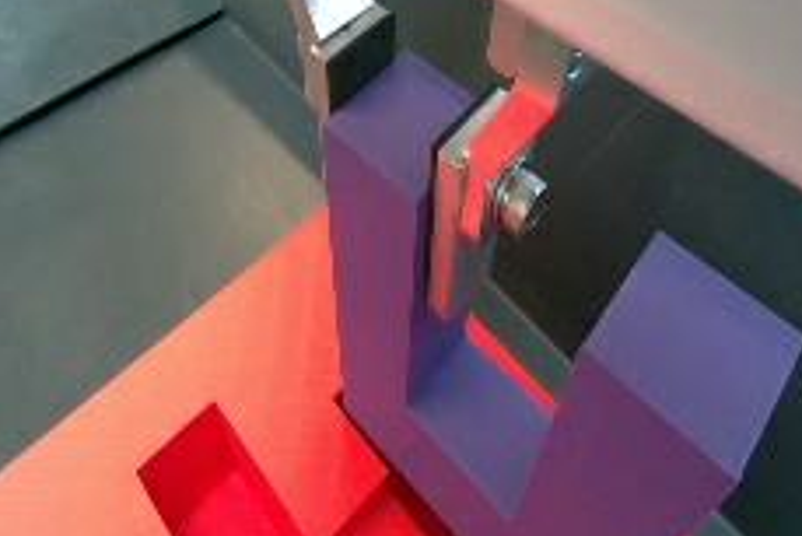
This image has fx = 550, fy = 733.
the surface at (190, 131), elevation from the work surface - 0.0 cm
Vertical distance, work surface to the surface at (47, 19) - 3.2 cm
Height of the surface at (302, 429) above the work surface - 4.8 cm
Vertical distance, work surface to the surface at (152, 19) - 1.6 cm
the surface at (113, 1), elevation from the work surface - 2.8 cm
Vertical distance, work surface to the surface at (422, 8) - 7.1 cm
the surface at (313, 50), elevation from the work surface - 15.4 cm
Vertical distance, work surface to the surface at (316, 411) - 4.8 cm
